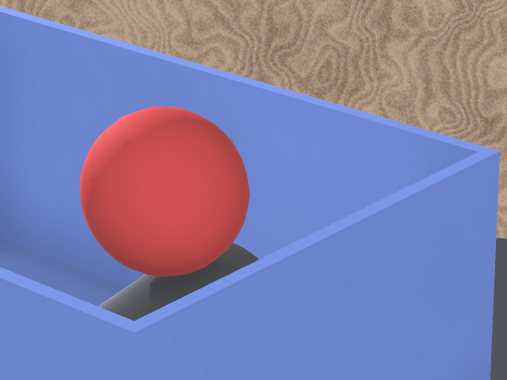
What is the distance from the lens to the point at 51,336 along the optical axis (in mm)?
683

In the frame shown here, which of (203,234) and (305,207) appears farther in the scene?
(305,207)

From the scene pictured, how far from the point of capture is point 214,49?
133.3 centimetres

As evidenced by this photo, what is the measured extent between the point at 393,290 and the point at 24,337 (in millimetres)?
145

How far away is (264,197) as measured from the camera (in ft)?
2.88

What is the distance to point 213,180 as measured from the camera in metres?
0.77

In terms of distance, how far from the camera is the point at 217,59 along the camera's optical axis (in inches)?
52.57

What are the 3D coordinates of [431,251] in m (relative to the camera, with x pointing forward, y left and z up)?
(0.774, -0.066, -0.023)

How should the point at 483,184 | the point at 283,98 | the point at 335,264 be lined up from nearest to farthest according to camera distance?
the point at 335,264 → the point at 483,184 → the point at 283,98

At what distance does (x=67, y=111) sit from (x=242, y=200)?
0.610 feet

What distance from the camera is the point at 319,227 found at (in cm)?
86.1

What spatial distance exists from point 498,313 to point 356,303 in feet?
0.67

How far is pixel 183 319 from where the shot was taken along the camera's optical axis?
2.202 feet

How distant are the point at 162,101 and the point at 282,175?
0.229 feet

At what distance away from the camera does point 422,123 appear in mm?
1319

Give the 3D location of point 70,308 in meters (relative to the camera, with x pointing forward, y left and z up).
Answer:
(0.672, 0.059, -0.038)

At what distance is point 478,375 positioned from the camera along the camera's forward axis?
823 millimetres

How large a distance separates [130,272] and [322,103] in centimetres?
15.5

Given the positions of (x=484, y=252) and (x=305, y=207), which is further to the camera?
(x=305, y=207)

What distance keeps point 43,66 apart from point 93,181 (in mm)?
182

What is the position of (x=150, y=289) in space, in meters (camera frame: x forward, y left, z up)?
(0.795, 0.039, -0.038)

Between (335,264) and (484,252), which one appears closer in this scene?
(335,264)

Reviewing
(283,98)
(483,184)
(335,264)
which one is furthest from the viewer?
(283,98)
